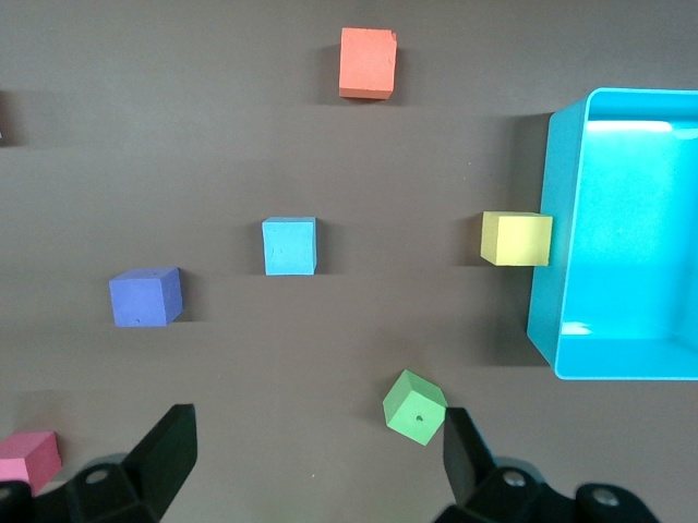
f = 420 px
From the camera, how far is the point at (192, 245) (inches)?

21.6 in

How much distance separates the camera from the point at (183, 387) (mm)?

591 mm

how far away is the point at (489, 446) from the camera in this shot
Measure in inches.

24.5 in

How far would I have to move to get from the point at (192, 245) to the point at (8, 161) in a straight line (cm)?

24.5 cm

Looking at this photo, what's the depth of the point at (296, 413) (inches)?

23.8 in

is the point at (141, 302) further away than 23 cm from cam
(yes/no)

Yes

